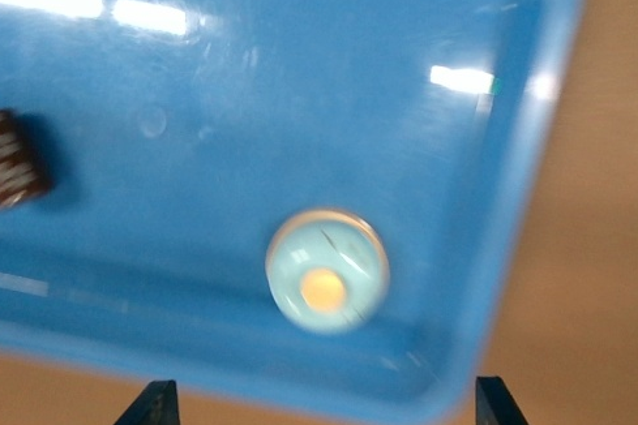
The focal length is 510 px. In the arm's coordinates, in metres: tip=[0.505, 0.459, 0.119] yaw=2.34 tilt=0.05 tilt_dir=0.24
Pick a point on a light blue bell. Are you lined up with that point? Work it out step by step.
Light blue bell: pixel (328, 270)
Going straight down, the gripper lands at: (340, 303)
Offset right in the picture ≈ -0.007 m
Offset up in the picture ≈ 0.015 m
Picture right, in the arm's axes = (cos(yaw), sin(yaw)) = (cos(2.34), sin(2.34)) = (-0.696, 0.718)
Picture up, in the arm's axes = (-sin(yaw), cos(yaw)) = (-0.718, -0.696)
Move = offset right · picture right + offset up · picture up = -0.007 · (-0.696, 0.718) + 0.015 · (-0.718, -0.696) = (-0.006, -0.015) m
Target = tip + move = (0.505, 0.459) + (-0.006, -0.015) = (0.499, 0.444) m
Length of the move = √((-0.006)² + (-0.015)²) = 0.016 m
Lined up (within 0.02 m)? 0.016 < 0.02, so yes
